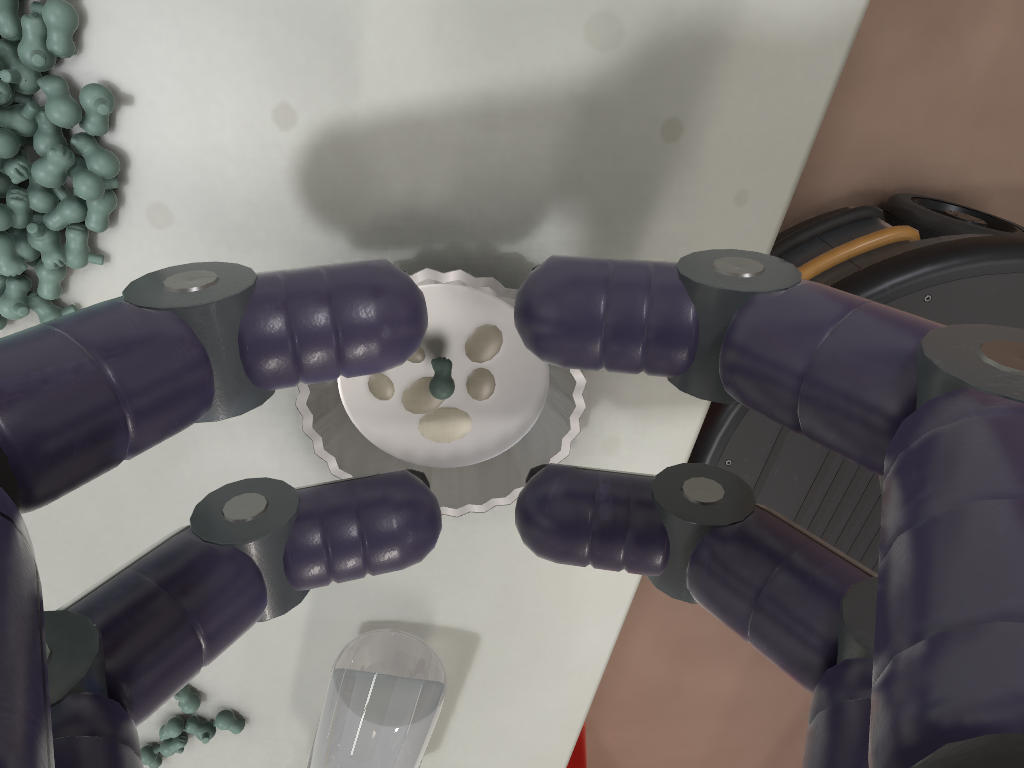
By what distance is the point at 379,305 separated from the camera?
11.3cm

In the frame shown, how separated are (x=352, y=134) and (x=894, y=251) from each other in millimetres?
756

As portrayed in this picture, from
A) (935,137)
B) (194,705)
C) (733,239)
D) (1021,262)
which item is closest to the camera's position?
(733,239)

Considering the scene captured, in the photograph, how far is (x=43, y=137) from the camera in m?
0.144

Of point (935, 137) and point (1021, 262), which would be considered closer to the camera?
point (1021, 262)

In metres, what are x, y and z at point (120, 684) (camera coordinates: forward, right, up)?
(0.106, -0.057, -0.044)

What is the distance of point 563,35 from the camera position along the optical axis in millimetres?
145

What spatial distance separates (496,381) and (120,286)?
0.090 meters

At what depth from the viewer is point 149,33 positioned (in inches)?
5.54

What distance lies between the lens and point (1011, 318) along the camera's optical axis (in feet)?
2.414

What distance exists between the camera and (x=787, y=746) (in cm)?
151.7

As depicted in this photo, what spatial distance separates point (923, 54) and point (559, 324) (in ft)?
3.136

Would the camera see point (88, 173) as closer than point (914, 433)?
No

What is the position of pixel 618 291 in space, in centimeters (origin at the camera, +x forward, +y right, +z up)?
(11.3, 1.7, 1.4)

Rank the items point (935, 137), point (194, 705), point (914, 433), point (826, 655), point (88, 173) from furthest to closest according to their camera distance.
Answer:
1. point (935, 137)
2. point (194, 705)
3. point (88, 173)
4. point (826, 655)
5. point (914, 433)

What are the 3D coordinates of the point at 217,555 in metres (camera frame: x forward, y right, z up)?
(0.122, -0.050, -0.029)

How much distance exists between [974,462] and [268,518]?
10.8 centimetres

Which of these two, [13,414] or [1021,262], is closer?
[13,414]

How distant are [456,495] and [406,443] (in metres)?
0.019

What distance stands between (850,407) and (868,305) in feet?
0.053

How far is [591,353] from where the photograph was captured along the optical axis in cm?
11.6

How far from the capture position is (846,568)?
4.62 inches

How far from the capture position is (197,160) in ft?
0.502
